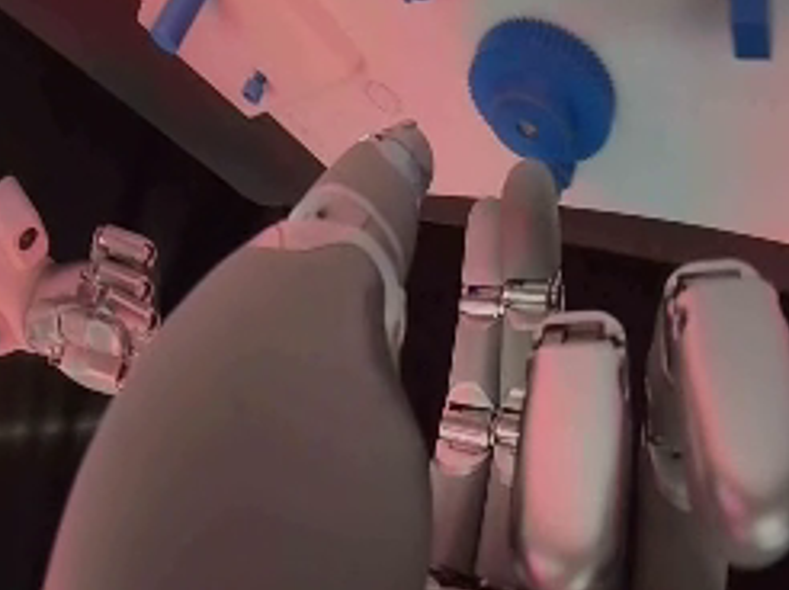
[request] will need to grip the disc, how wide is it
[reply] 6.0cm.
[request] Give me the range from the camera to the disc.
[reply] 15.6cm.
